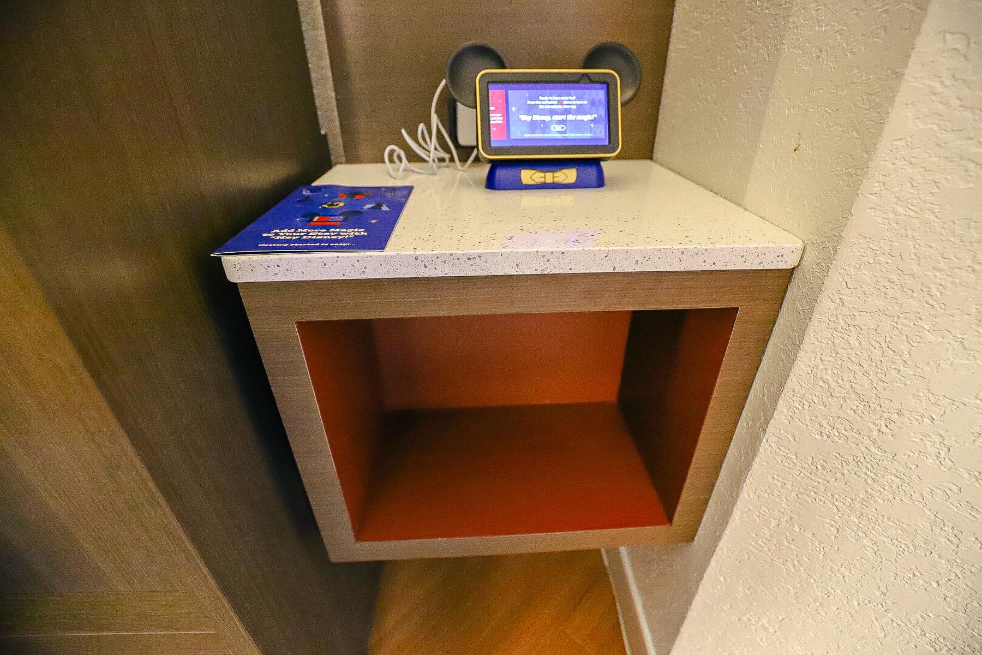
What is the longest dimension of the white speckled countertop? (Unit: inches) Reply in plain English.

15.5 inches.

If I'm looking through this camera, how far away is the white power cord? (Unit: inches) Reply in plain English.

Estimated at 22.8 inches.

